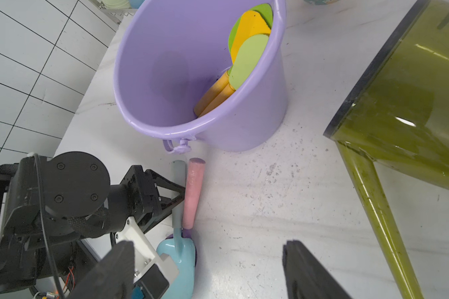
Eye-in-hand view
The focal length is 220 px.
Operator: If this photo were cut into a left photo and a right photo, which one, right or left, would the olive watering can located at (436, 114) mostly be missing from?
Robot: left
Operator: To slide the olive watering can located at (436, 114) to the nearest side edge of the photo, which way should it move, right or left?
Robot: right
